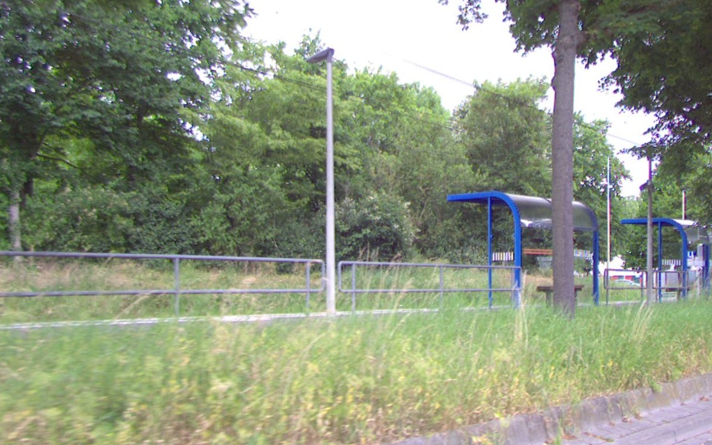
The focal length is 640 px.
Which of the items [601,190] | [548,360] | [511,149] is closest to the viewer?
[548,360]

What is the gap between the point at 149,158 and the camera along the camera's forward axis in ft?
73.4

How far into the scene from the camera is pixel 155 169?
21.4m

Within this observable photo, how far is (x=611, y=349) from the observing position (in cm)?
627

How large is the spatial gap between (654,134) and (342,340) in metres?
10.1

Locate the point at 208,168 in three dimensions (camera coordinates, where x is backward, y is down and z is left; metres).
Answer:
(-22.70, -1.79, 5.14)

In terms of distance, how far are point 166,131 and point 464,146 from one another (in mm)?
14603

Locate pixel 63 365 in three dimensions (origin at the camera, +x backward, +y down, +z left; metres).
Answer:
(-3.80, 0.82, 1.74)

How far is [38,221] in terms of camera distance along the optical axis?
777 inches

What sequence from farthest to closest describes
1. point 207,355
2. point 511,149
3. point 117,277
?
point 511,149 > point 117,277 > point 207,355

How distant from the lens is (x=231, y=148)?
25.5 meters

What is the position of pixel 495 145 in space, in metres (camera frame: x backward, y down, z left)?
(-31.95, -3.70, -7.01)

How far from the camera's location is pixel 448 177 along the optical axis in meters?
30.8

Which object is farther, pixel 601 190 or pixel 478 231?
pixel 601 190

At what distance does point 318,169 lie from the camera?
30433 mm

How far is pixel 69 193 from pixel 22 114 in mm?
2525

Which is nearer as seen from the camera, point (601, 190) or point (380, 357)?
point (380, 357)

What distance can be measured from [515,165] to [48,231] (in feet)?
72.7

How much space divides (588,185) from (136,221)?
101 feet

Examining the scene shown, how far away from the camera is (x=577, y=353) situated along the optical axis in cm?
653

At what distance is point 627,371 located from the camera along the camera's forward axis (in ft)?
20.3

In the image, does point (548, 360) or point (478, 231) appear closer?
point (548, 360)

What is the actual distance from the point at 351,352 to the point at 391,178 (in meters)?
25.6
